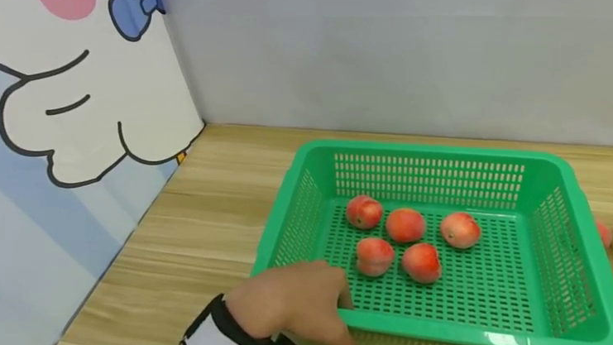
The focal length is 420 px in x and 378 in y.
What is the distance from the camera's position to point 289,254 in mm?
512

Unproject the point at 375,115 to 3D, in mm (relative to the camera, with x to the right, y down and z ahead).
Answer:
(120, -111, 721)

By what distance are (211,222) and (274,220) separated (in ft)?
0.617

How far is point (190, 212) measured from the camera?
0.677 meters

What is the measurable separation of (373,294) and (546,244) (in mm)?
215

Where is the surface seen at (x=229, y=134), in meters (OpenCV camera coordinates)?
(-0.144, -0.081, 0.801)

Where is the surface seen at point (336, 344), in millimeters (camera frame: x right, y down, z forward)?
(28, 168, 394)

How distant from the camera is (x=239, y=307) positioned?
36.8 cm

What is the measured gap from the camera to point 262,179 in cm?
71.2

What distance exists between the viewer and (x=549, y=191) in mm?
517

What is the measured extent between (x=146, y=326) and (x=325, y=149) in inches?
12.84

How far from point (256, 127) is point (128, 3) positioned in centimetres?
32.4

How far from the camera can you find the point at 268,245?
0.478 metres

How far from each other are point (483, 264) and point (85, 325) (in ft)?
1.634

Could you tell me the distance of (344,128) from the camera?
0.754m

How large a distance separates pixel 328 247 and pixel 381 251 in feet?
0.296

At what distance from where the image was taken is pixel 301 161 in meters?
0.568

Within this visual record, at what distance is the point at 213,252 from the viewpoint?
609 mm
